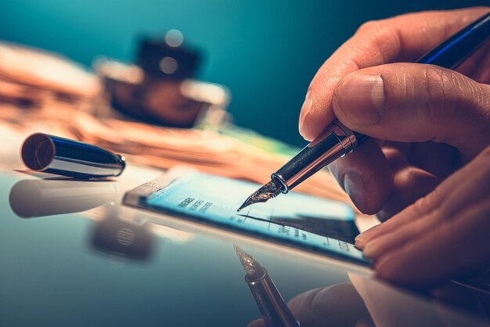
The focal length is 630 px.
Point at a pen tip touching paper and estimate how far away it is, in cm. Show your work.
Location: (263, 194)
Edge pixels: (236, 210), (280, 184)
Size in the image = √((280 − 236)² + (210 − 184)²) = 51 px
Actual size ≈ 2.1 cm
Depth = focal length × actual size / size in the image = 630 × 2.1 / 51 = 25.9 cm
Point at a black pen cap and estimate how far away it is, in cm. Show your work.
Location: (70, 157)
Edge pixels: (21, 149), (124, 167)
Size in the image = √((124 − 21)² + (167 − 149)²) = 105 px
Actual size ≈ 4.4 cm
Depth = focal length × actual size / size in the image = 630 × 4.4 / 105 = 26.4 cm
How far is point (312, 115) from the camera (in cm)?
26.0
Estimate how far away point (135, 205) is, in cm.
23.2
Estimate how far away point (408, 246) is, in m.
0.21
